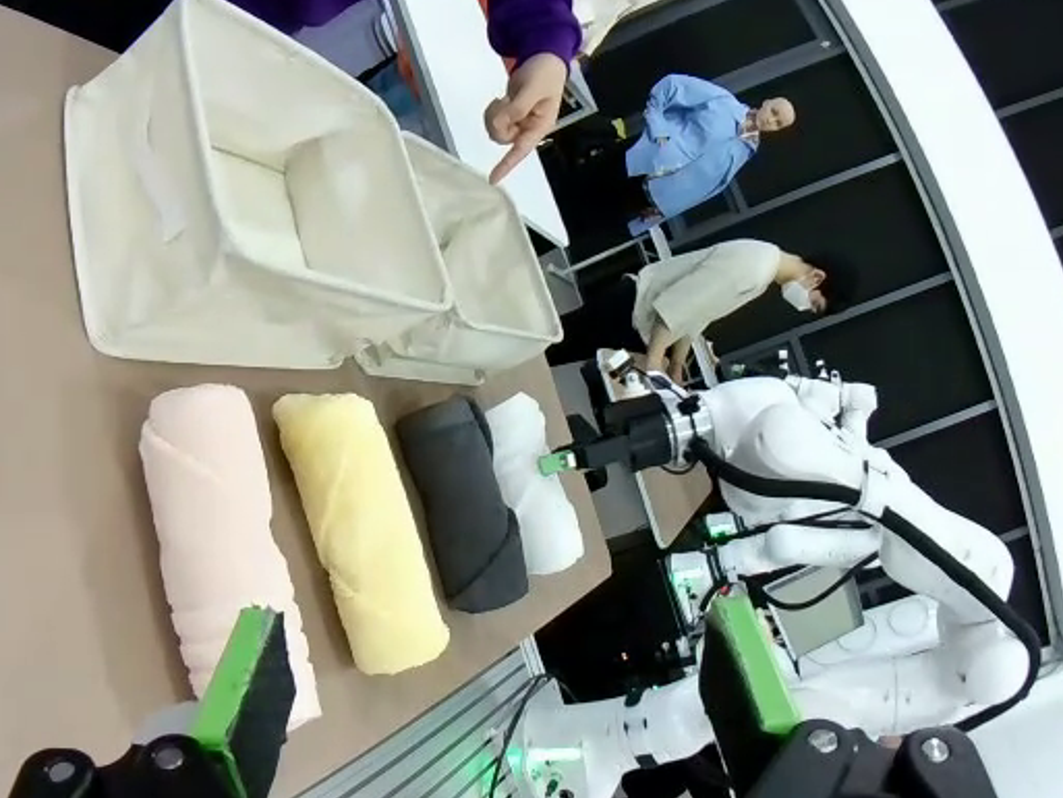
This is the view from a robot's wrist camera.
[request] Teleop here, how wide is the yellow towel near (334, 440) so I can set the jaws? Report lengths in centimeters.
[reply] 7.8 cm
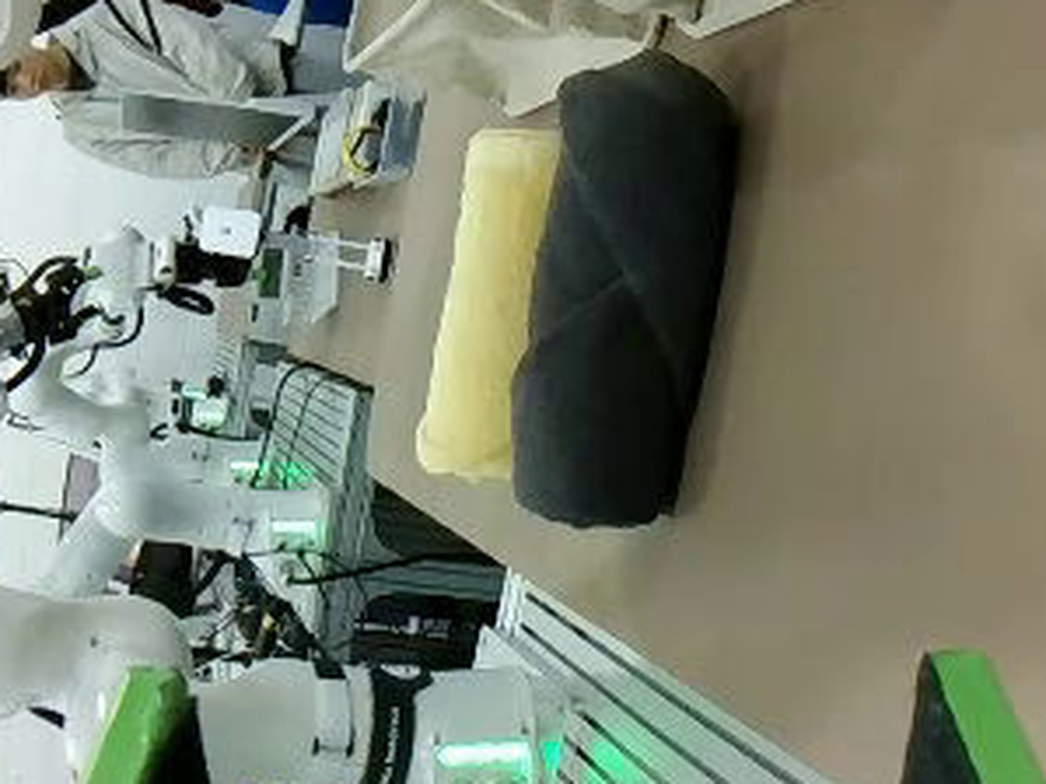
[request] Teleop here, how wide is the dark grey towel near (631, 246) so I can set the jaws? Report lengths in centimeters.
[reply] 8.4 cm
